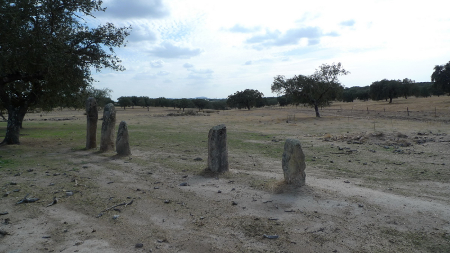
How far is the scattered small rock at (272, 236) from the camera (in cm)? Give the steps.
Edges: (262, 236), (279, 237)
True span: about 29.4 cm
Span in pixels = sqrt((279 - 262)^2 + (237 - 236)^2) = 17 px
Focal length: about 290 px
Depth = focal length * true span / span in pixels = 290 * 29.4 / 17 = 501.5 cm
